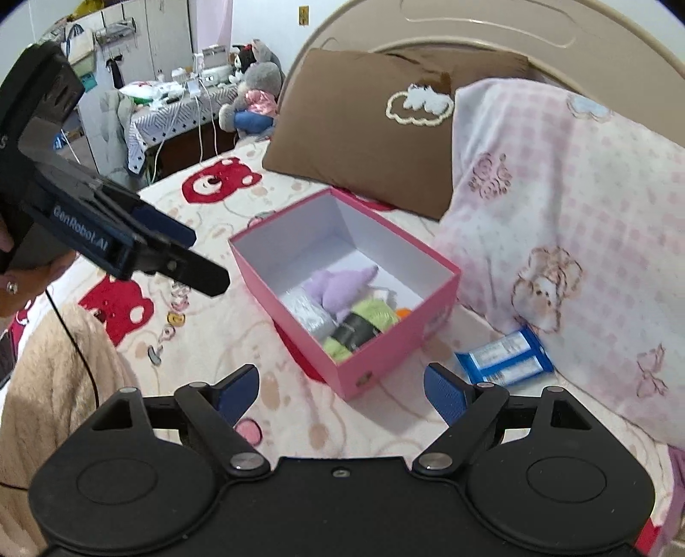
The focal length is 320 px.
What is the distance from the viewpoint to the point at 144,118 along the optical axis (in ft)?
3.295

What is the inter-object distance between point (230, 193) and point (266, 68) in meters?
0.764

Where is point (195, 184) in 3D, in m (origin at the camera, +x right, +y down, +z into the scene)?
(-0.413, -0.320, 0.803)

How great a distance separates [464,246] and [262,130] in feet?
3.568

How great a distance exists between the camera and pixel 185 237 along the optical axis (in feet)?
0.752

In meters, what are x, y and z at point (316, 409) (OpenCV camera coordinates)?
(-0.031, 0.143, 0.388)

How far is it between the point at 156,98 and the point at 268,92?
1.951 feet

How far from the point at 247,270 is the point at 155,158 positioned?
1085 mm

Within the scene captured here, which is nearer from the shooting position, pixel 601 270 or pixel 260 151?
pixel 601 270

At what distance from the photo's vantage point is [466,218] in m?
0.452

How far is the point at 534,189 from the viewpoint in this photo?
0.364 metres

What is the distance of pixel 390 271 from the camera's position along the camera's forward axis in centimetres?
53.3

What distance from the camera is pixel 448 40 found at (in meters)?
0.464

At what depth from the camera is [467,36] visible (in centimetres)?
43.1

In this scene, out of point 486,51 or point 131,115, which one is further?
point 131,115

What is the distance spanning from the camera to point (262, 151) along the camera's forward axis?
91.1cm

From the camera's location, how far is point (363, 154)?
2.058ft

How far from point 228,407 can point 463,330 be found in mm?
415

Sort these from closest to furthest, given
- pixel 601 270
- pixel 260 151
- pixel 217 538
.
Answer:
pixel 217 538 → pixel 601 270 → pixel 260 151

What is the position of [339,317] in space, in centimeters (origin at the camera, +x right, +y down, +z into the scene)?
(-0.2, 2.9, 45.3)

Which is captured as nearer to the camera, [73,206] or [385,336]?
[73,206]

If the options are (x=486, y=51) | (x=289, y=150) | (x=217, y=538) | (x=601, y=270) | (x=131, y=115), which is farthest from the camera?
(x=131, y=115)

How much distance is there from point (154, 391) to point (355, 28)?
951 mm
